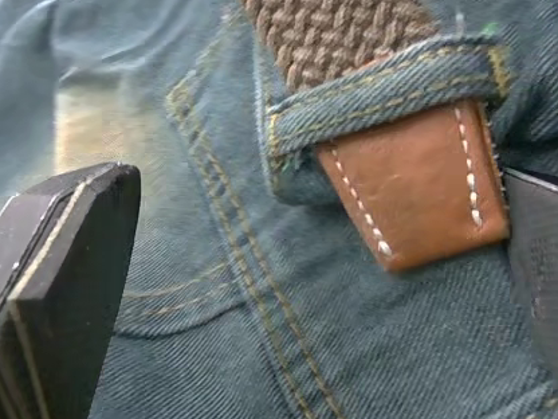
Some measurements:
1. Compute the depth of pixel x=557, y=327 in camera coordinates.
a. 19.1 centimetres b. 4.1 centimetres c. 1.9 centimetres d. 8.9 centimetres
d.
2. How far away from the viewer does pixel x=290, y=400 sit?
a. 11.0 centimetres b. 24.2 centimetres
a.
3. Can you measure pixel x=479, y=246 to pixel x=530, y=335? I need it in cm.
1.7 centimetres
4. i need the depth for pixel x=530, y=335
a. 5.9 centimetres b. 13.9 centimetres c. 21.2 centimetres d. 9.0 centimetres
d.
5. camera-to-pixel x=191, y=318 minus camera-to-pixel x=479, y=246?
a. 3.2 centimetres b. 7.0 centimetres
a.
